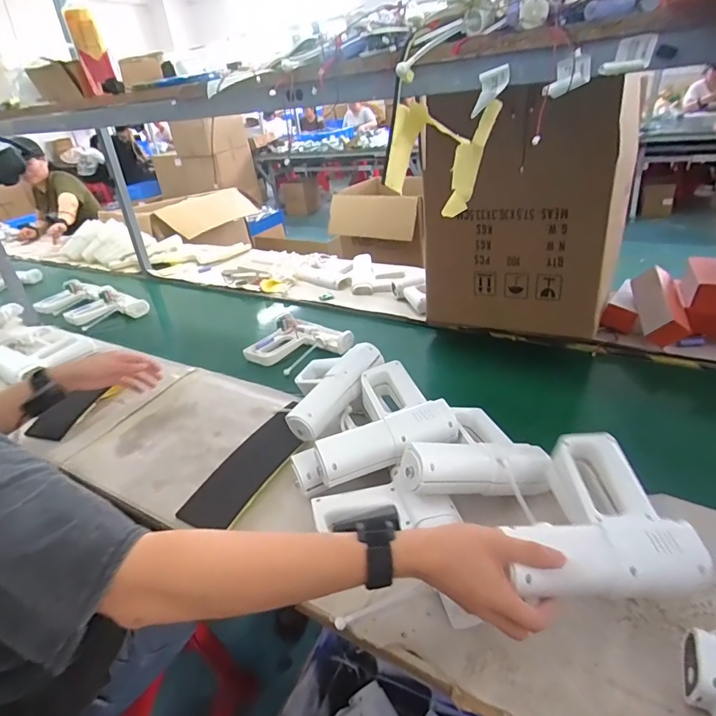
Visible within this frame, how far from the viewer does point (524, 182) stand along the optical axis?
0.790 meters

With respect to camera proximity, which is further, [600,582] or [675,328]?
[675,328]

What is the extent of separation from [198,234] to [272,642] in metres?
1.642

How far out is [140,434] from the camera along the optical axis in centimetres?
85.1

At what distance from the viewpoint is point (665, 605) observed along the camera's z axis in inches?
19.67

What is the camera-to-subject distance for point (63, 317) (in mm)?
1355

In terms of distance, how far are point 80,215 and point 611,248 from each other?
224.5 cm

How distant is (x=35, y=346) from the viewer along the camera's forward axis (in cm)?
111.1

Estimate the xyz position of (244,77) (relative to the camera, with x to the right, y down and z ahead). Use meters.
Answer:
(-0.155, -0.383, 0.609)

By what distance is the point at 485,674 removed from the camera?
459 millimetres

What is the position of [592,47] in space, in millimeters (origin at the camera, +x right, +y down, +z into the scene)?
(219, -290, 416)

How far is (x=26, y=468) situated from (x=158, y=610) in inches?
6.69

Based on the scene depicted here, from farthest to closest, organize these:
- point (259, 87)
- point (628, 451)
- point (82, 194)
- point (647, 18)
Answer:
1. point (82, 194)
2. point (628, 451)
3. point (259, 87)
4. point (647, 18)

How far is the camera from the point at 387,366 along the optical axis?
0.737m

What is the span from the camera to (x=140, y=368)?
854 millimetres

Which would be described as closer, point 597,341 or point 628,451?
point 597,341

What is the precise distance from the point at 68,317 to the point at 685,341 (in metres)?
1.607

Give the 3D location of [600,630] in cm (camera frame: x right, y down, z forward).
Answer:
(26.3, 29.7, 48.5)

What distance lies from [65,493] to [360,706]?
30.24 inches

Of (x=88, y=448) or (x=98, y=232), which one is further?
(x=98, y=232)

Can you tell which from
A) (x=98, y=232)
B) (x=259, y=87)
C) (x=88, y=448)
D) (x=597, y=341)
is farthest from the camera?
(x=98, y=232)

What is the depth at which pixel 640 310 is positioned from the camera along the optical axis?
0.909 m

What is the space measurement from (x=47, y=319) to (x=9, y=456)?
3.814 feet
